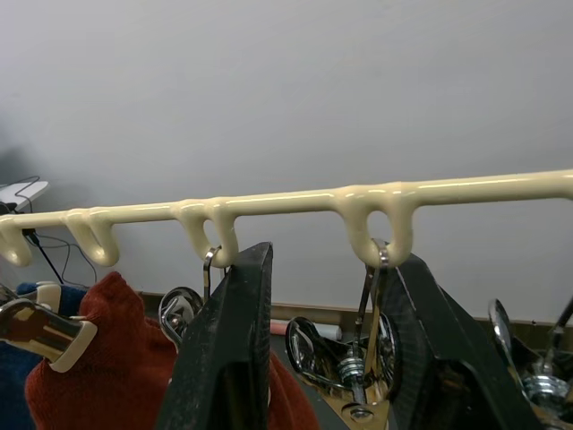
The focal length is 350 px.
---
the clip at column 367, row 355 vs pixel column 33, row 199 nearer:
the clip at column 367, row 355
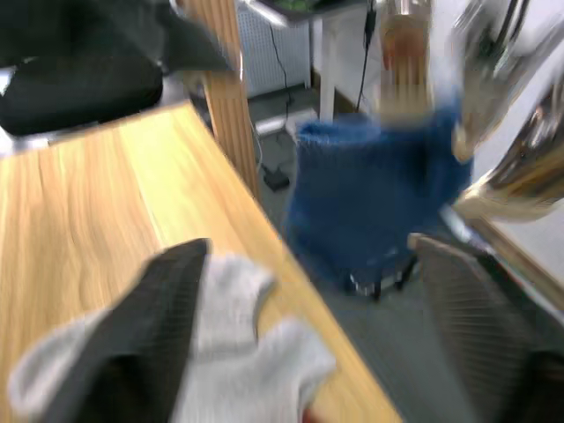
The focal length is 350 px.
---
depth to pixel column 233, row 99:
41.4 centimeters
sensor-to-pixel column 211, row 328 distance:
26.1 centimeters
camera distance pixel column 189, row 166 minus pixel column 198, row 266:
32.0 centimeters
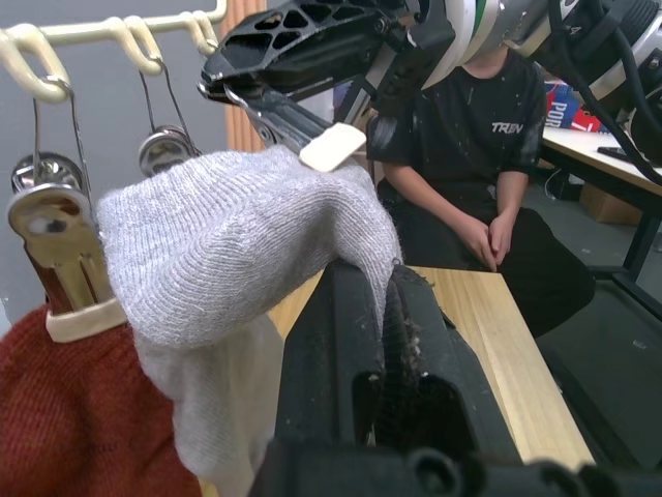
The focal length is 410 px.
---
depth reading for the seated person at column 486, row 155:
95.8 centimeters
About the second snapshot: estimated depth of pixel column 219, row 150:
43.0 centimeters
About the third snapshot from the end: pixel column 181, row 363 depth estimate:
6.3 centimeters
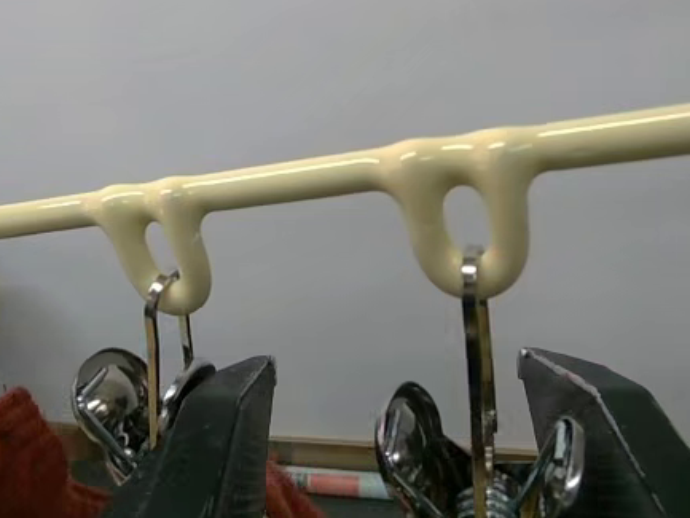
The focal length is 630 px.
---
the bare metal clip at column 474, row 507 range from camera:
9.0 centimeters
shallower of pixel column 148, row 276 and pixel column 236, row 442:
pixel column 236, row 442
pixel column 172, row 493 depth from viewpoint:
6.4 centimeters
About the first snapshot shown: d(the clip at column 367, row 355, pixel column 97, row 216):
8.1 centimeters
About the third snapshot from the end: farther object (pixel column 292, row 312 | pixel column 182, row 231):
pixel column 182, row 231
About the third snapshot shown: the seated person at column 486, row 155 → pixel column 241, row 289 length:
98.3 centimeters
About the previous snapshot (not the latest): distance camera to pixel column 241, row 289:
8.2 centimeters
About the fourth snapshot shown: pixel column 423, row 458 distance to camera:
9.0 centimeters
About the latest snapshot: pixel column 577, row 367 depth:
8.7 centimeters
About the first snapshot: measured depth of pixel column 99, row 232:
9.5 centimeters
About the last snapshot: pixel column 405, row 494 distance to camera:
9.1 centimeters
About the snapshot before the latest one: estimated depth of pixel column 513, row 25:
22.9 centimeters
